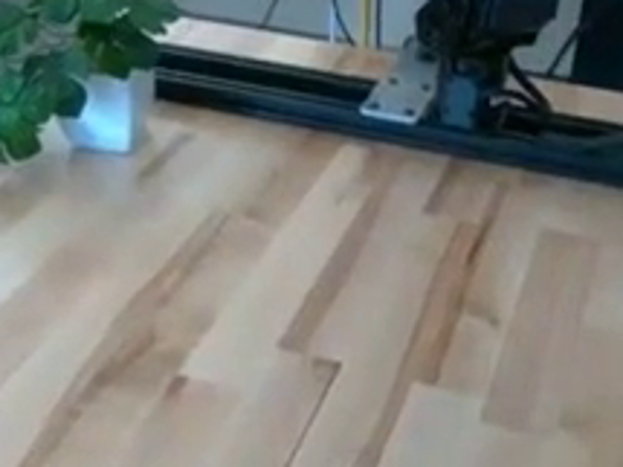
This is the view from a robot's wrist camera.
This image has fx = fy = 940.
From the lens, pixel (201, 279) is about 628 mm away.
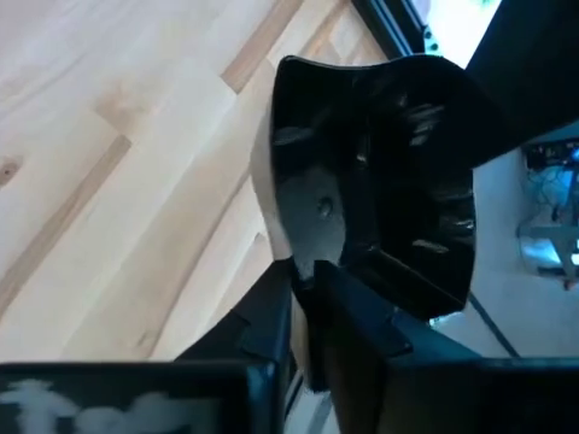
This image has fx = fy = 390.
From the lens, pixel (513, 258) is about 2971 mm away.
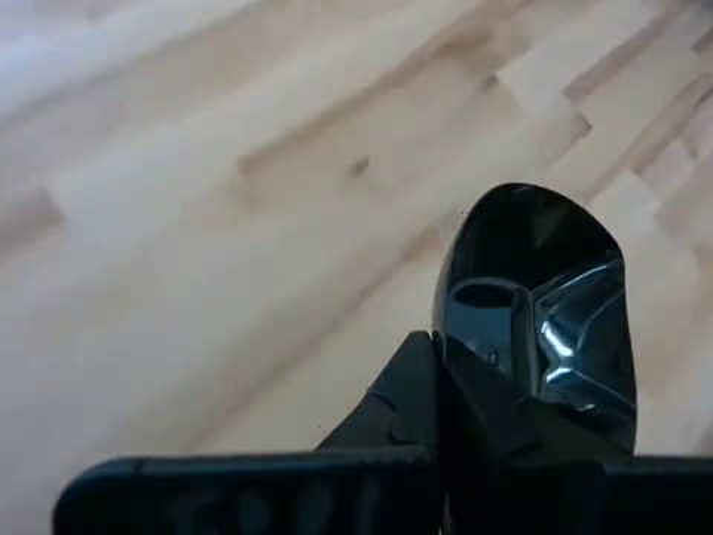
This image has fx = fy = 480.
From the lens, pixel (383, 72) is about 365 mm away.
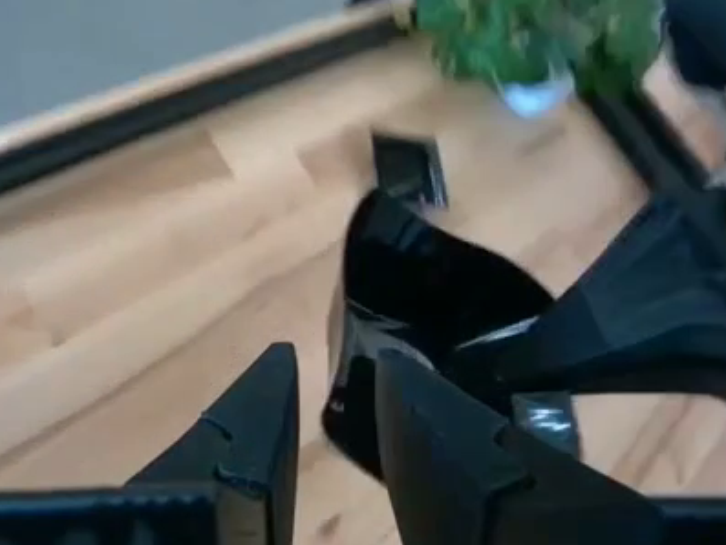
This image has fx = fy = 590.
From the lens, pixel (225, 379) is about 362 mm away.
